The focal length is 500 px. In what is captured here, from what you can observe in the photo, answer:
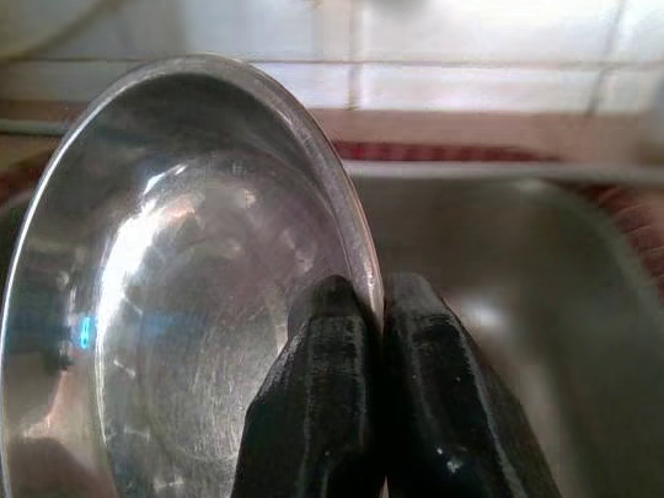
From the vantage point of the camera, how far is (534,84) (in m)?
0.40

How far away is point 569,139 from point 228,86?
0.33 m

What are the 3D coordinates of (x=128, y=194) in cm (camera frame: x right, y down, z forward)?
(-7.1, -1.9, 17.3)

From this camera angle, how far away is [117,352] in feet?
0.58

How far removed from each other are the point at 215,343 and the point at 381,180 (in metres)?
0.23

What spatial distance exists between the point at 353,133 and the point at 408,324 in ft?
1.09

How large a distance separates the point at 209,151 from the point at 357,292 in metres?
0.09

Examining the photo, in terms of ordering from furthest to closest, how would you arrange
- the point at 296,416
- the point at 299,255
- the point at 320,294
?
the point at 299,255, the point at 320,294, the point at 296,416

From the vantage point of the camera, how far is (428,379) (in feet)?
0.21

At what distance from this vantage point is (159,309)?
0.554 ft

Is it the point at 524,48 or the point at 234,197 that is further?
the point at 524,48

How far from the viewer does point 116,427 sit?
0.17m

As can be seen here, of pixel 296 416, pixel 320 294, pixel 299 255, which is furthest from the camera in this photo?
pixel 299 255

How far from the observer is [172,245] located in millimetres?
167

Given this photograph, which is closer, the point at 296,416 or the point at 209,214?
the point at 296,416

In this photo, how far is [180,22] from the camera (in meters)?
0.40

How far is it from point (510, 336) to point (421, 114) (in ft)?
0.63

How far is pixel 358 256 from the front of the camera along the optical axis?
3.26 inches

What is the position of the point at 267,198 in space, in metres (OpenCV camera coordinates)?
(-0.018, -0.014, 0.141)

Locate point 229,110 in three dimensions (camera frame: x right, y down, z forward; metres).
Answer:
(-0.027, -0.037, 0.132)

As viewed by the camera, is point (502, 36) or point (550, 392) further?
point (502, 36)

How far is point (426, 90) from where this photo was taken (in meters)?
0.41
